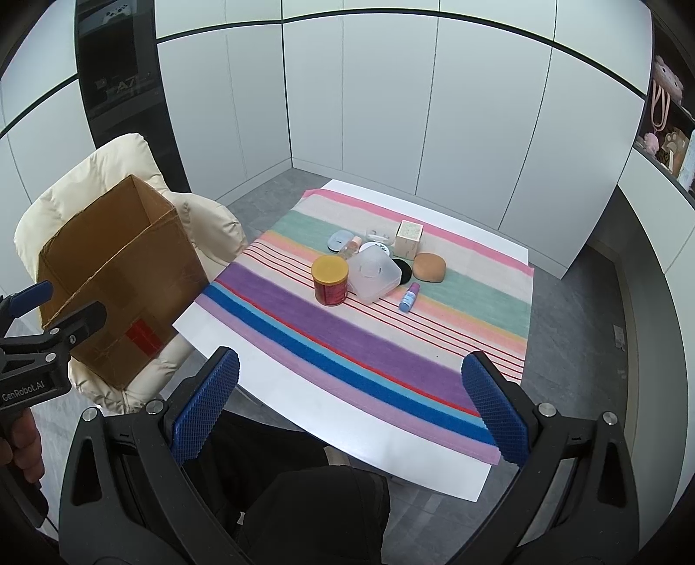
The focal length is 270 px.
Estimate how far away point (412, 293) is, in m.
0.424
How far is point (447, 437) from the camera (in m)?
0.284
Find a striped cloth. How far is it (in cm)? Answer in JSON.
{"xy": [347, 347], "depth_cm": 37.7}
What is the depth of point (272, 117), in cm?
134.8
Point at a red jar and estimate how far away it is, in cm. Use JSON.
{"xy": [330, 287], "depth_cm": 38.9}
